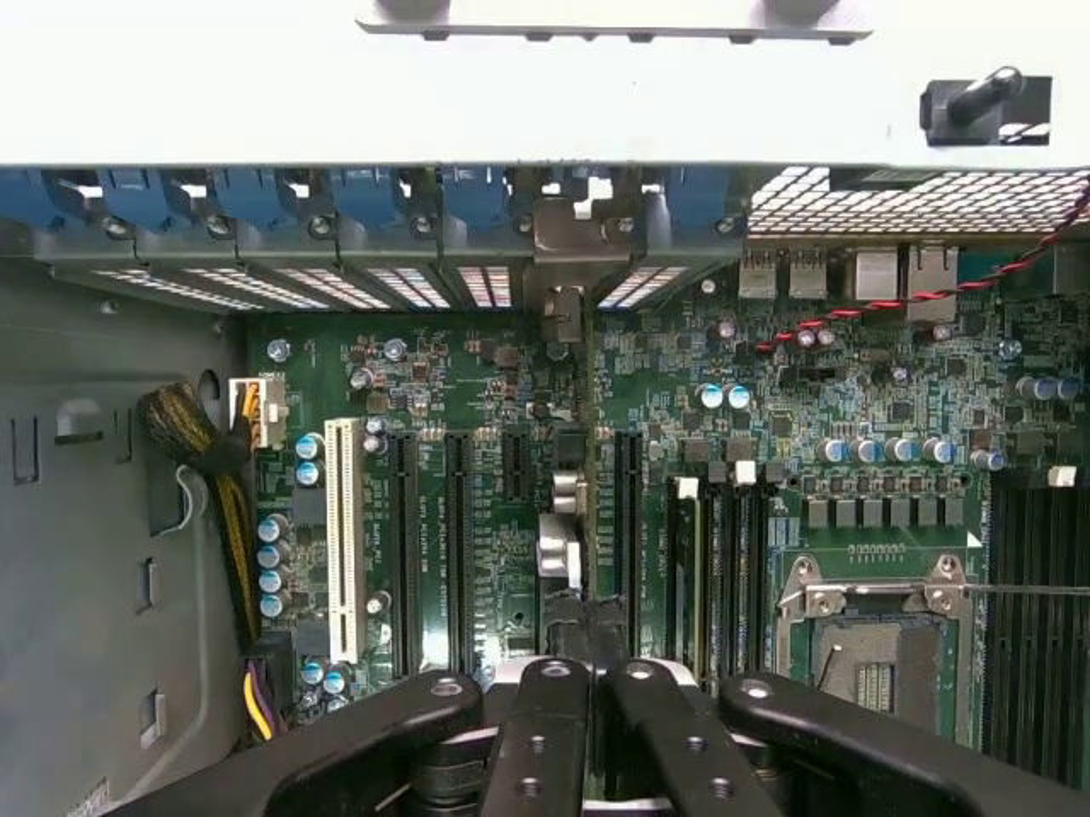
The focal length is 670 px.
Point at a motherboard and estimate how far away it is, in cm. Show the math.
Location: (792, 509)
Opposite edges: (255, 481), (1057, 518)
Apparent span = sqrt((1057 - 255)^2 + (518 - 481)^2) = 803 px
Real span ≈ 29.9 cm
Depth = focal length * real span / apparent span = 670 * 29.9 / 803 = 24.9 cm
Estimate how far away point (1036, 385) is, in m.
0.244
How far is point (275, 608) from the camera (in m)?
0.237
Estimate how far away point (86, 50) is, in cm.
9.1
